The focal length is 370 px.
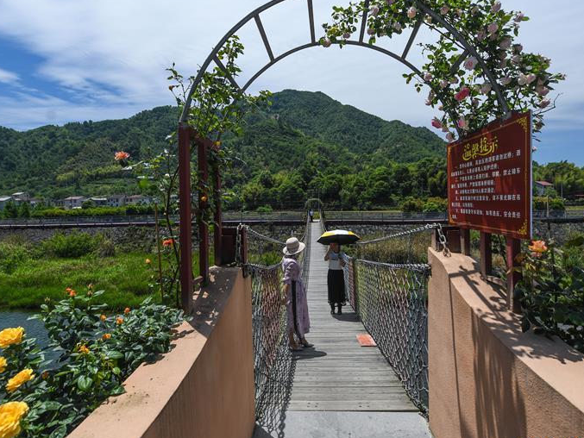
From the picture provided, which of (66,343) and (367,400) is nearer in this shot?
(66,343)

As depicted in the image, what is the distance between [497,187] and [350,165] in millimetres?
64462

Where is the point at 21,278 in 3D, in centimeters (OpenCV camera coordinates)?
(-1069, 237, 1536)

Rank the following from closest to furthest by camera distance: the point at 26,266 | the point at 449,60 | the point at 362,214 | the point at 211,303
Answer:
1. the point at 211,303
2. the point at 449,60
3. the point at 26,266
4. the point at 362,214

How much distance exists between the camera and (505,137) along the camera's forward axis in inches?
59.5

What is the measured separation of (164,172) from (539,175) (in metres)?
2.04

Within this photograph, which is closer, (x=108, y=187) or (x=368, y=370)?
(x=368, y=370)

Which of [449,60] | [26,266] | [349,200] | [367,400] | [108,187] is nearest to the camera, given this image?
[449,60]

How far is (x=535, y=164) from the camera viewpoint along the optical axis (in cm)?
164

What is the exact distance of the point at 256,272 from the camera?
2.57 meters

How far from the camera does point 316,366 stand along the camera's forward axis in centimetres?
341

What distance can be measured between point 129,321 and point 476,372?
139 cm

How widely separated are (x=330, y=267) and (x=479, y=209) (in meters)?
3.60

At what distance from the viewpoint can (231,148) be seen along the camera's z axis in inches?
92.3

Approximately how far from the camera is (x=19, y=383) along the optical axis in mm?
976

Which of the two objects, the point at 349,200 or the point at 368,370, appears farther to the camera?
the point at 349,200

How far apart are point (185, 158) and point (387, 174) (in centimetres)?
4301

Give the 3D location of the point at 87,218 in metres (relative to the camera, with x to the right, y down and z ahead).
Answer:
(-15.31, -0.05, 28.73)

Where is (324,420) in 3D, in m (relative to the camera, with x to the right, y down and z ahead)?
(0.22, 1.30, 2.42)

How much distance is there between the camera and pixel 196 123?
2102 millimetres

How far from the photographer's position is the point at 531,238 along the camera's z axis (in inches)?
54.0

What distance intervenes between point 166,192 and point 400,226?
21.5 m

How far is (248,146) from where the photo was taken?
2640 inches
